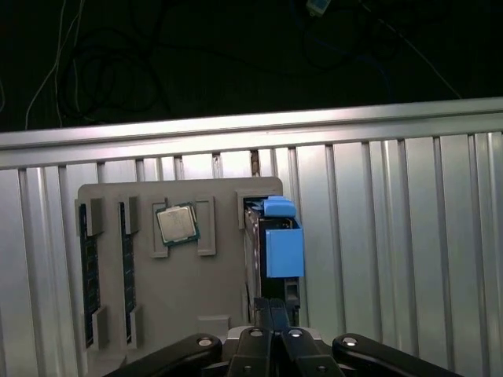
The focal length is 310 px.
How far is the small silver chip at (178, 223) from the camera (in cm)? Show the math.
Real span ≈ 3.5 cm
Edges: (160, 228), (195, 220)
Apparent span = √((195 − 160)² + (228 − 220)²) = 36 px
Depth = focal length × real span / apparent span = 310 × 3.5 / 36 = 30.1 cm
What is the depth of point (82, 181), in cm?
31.7
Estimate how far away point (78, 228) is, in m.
0.285
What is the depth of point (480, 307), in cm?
34.0
